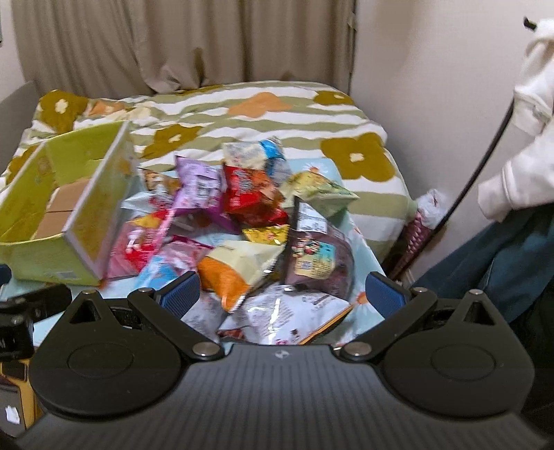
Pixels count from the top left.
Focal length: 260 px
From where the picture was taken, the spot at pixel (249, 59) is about 1.329m away.
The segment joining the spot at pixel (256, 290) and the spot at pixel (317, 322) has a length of 0.074m.
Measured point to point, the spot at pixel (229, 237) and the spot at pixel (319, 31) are 1.396m apart.
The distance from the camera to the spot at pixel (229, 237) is 0.394m.
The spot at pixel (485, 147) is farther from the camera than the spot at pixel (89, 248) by 0.288m.
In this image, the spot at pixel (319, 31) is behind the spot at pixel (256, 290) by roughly 0.937m.
